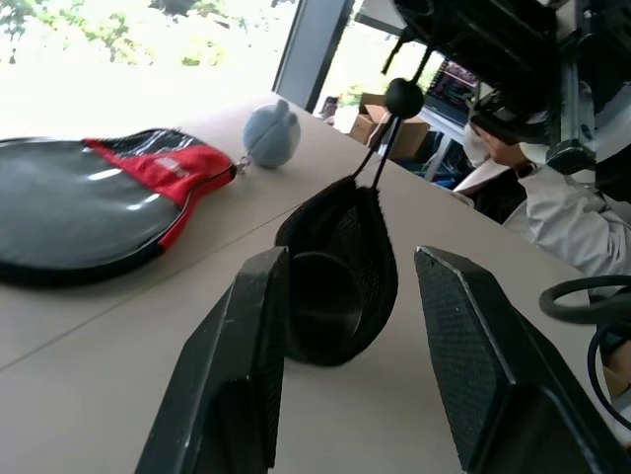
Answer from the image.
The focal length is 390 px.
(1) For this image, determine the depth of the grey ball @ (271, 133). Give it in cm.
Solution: Approximately 47.1 centimeters.
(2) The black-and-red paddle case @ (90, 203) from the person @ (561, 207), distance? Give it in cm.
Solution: Approximately 77.8 centimeters.
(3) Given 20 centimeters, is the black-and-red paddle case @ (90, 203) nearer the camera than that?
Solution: Nope.
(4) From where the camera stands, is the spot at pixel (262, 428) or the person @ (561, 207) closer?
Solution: The spot at pixel (262, 428).
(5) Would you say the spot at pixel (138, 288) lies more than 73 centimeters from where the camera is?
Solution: Nope.
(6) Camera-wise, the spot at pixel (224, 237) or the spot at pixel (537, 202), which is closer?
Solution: The spot at pixel (224, 237).
